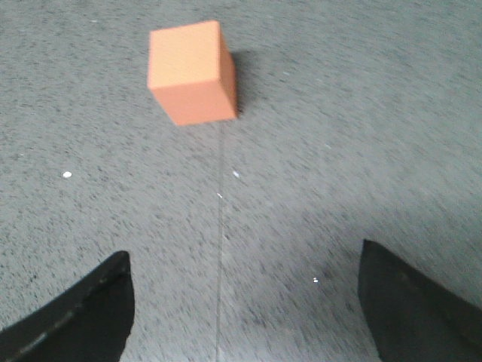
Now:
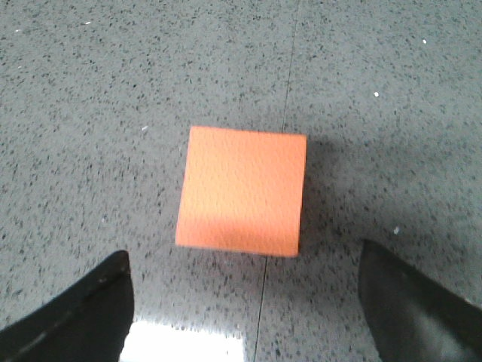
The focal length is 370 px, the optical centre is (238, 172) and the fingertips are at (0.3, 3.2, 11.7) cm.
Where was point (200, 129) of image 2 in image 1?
[156, 31]
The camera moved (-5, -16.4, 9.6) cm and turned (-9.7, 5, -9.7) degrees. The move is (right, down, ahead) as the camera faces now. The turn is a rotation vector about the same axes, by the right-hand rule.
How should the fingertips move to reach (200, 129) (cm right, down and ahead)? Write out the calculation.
Match in image 1: (156, 31)
Lens distortion: small
Corrected for the turn = (156, 31) rotated by (9.7, -5, 9.7) degrees = (146, -67)
Shift in y = -67 - 129 = -196 px
Pixels from centre = -67 - 172 = -239 px
Depth = (focal length · move down - pixels from centre · move ahead) / shift = (370 · (-16.4) - (-239) · 9.6) / (-196) = (-6068 - (-2294.4)) / (-196) = -3773.6 / (-196) = 19.3 cm
Right of the camera = (x - centre x) · depth / focal length = (200 - 238) · 19.3 / 370 = -2.0 cm
Down from the camera = (y - centre y) · depth / focal length = (129 - 172) · 19.3 / 370 = -2.2 cm
From the fingertips = (right, down, depth) - fingertips = (-2.0, -2.2, 19.3) - (0.3, 3.2, 11.7) = (-2.3, -5.4, 7.6) cm
If I closed now, would that point be between the fingertips? no
